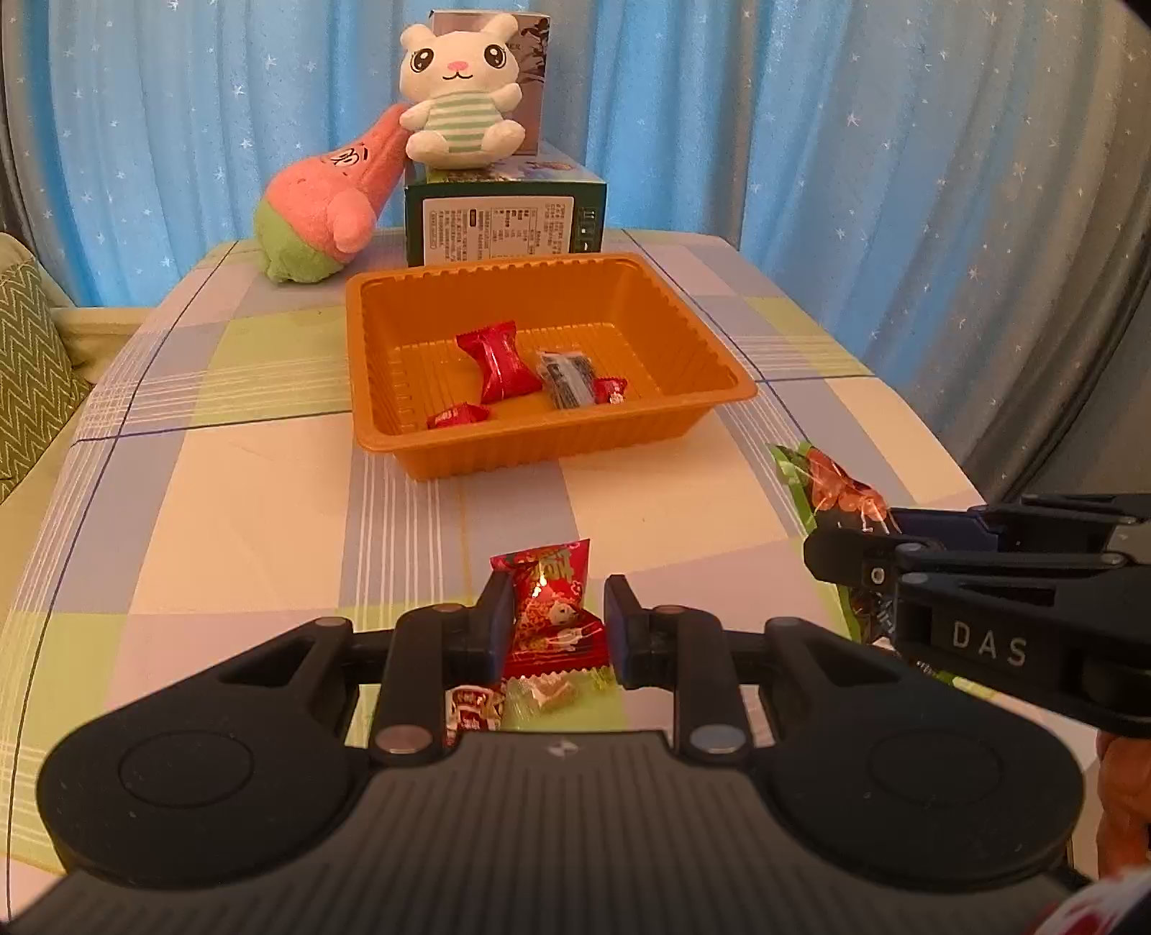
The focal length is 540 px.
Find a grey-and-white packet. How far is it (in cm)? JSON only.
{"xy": [569, 378], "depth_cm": 41.1}
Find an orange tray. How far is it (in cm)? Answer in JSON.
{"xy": [720, 360], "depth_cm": 39.1}
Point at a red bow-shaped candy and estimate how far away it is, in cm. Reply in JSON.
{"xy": [501, 364], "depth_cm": 40.7}
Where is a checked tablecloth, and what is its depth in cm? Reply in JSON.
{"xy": [252, 504], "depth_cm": 32.0}
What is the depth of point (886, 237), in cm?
79.7
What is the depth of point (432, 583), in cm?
29.9
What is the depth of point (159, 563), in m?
0.27
